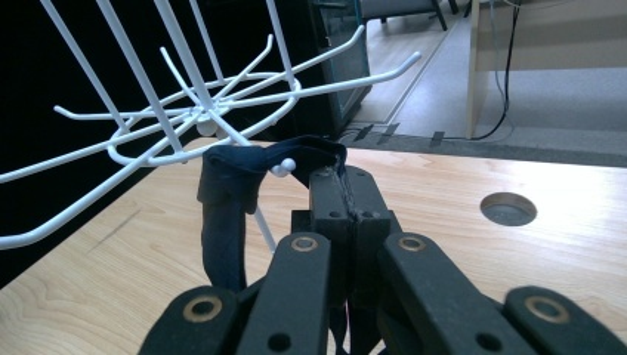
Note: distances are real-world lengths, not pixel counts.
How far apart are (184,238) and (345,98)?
1.48 m

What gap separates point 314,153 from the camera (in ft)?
0.36

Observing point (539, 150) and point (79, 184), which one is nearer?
point (79, 184)

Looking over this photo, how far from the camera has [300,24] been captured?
129.8cm

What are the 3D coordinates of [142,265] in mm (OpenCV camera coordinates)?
(-204, 106, 383)

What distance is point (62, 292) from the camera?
38.0cm

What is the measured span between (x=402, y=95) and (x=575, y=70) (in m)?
0.90

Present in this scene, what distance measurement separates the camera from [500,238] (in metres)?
0.30

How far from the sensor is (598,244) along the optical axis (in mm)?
272

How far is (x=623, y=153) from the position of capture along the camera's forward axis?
1.19 meters

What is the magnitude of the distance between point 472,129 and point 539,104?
400 millimetres

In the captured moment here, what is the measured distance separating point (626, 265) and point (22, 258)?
114.4 cm

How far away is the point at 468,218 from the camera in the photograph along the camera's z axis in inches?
12.84

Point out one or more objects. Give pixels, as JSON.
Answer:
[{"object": "strap", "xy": [244, 167]}]

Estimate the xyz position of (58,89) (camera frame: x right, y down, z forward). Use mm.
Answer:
(-671, -231, 841)

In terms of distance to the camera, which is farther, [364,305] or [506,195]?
[506,195]

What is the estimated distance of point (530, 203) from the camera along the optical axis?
0.32 m

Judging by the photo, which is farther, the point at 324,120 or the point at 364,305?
the point at 324,120
